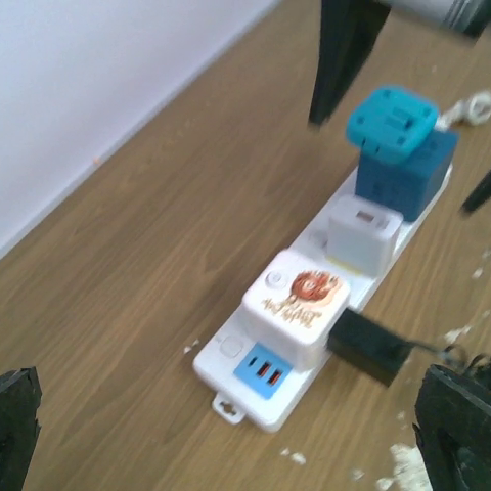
If the left and right halves of the photo were swapped, would the black adapter end up in the left half? Yes
Would moving the black adapter rightward in the camera view bring it horizontally closer to the white cube located at [296, 301]? No
If the camera panned left, would the blue cube located at [404, 186]'s distance from the centre of the view grow? Yes
Does the blue cube located at [404, 186] sit sideways between the white cube located at [296, 301] and the image's right edge? Yes
